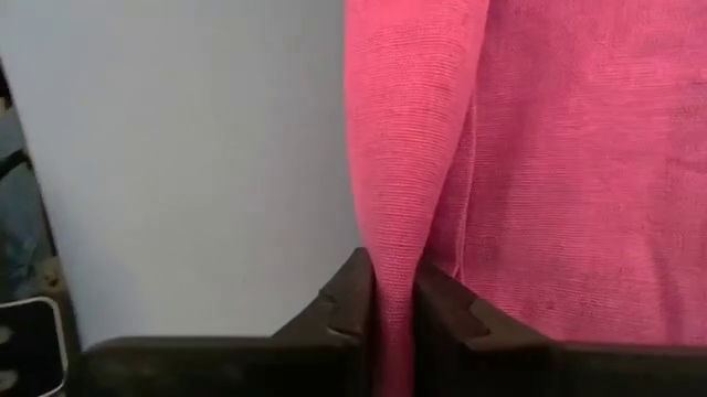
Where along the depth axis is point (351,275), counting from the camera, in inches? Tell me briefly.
Looks like 3.3 inches.
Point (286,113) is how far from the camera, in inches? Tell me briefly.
Maybe 4.8 inches.
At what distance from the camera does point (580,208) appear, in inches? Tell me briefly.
Roughly 4.3 inches from the viewpoint.
